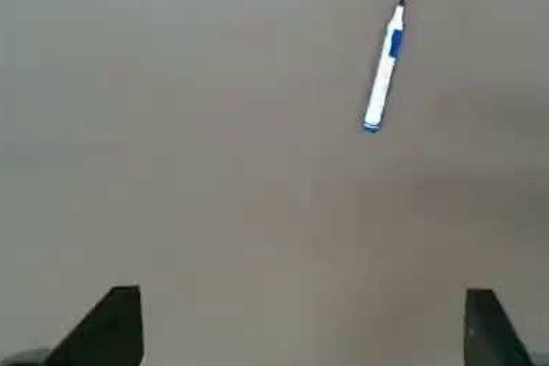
What vertical correction in the tool frame aligns the tool tip with the marker @ 385,67? Answer in cm. Answer in JSON. Positive means down. -> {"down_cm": -5.1}
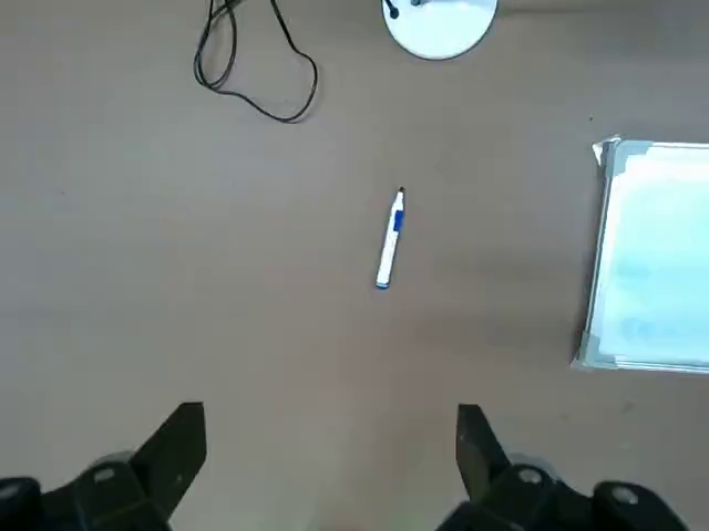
What vertical correction in the tool frame aligns the tool tip with the marker @ 389,239? Answer in cm. Answer in JSON. Positive means down. -> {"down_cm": -4.0}
